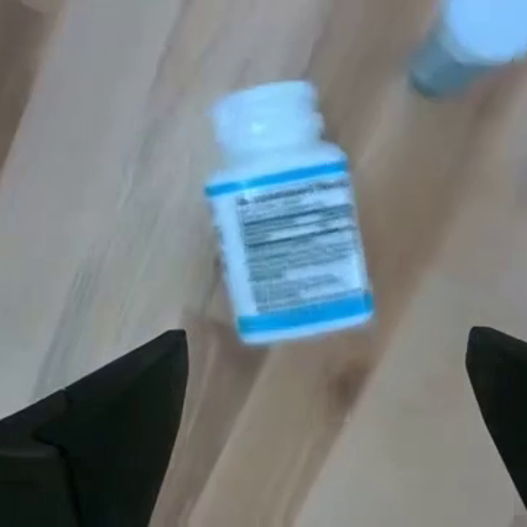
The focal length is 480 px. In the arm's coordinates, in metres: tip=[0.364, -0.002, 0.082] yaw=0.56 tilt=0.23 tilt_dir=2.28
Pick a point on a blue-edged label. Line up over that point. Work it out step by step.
Blue-edged label: pixel (287, 251)
Where the gripper would land: (319, 308)
Gap right in the picture: about -0.011 m
Gap up in the picture: about 0.020 m
Picture right, in the arm's axes = (cos(yaw), sin(yaw)) = (cos(0.56), sin(0.56)) = (0.847, 0.531)
Picture up, in the arm's axes = (-sin(yaw), cos(yaw)) = (-0.531, 0.847)
Move = gap right * picture right + gap up * picture up = -0.011 * (0.847, 0.531) + 0.020 * (-0.531, 0.847) = (-0.020, 0.011) m
Goal = tip + move = (0.364, -0.002) + (-0.020, 0.011) = (0.344, 0.009) m
Length of the move = sqrt((-0.020)^2 + 0.011^2) = 0.023 m
Lined up before moving (within 0.02 m)? 0.023 >= 0.02, so no
